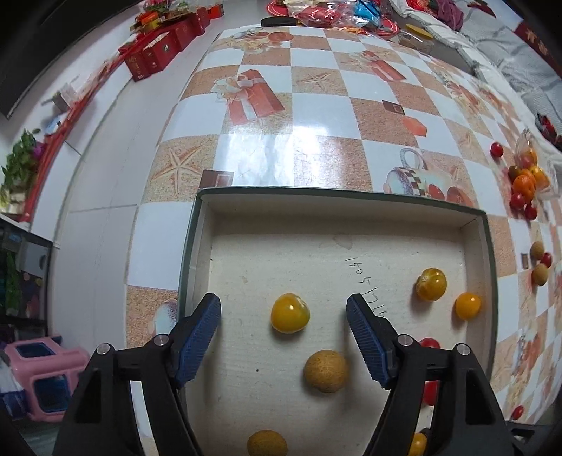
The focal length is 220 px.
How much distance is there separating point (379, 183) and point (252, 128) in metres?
0.117

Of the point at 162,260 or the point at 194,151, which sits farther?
the point at 194,151

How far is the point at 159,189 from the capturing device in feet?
0.493

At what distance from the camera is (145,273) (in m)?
0.132

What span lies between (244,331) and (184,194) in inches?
4.22

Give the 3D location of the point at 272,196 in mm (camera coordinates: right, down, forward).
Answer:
(-6, -24, 119)

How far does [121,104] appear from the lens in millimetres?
1002

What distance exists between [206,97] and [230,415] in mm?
282

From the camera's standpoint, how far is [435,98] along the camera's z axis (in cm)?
19.6

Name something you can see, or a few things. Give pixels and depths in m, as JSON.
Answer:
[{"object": "brown longan", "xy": [325, 370], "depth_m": 0.095}, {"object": "checkered tablecloth", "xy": [305, 115], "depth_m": 0.177}, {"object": "shallow white tray", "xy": [336, 205], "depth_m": 0.125}, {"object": "yellow tomato", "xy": [290, 313], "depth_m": 0.112}]

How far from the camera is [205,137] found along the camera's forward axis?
0.544ft

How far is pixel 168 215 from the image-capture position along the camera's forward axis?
14.4cm

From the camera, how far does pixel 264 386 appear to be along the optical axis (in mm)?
113

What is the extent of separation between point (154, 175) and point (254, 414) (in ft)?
0.643

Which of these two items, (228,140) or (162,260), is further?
(228,140)

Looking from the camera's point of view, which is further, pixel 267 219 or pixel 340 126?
pixel 340 126

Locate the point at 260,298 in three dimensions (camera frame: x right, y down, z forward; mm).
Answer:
(-14, 36, 129)

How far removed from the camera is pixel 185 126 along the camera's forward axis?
0.558ft
